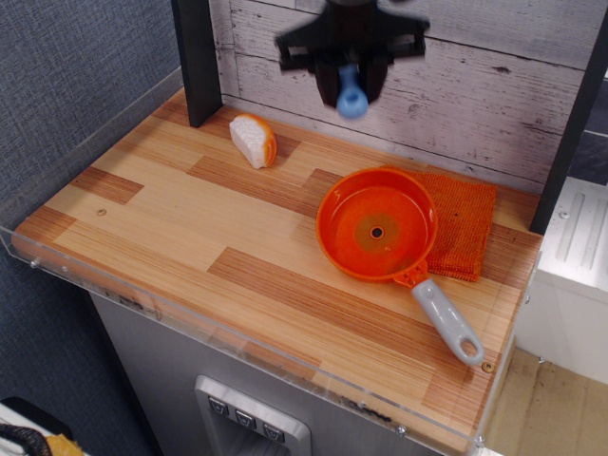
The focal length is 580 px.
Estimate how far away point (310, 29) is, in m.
0.393
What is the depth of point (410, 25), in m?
0.388
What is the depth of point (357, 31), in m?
0.373
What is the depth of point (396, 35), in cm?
38.6
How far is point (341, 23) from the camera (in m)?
0.366
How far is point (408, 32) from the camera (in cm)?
38.6
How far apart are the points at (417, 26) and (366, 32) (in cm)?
3.9
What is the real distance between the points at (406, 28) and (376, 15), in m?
0.023
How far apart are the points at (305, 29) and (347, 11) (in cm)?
4.4
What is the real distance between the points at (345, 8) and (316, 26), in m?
0.053
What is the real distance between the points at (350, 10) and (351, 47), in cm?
3.1
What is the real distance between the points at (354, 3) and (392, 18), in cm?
6.1
